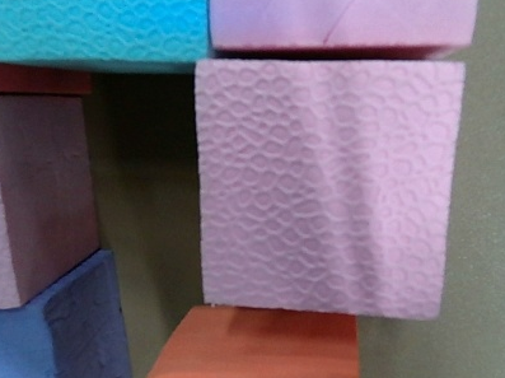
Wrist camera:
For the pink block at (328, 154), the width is 57 mm.
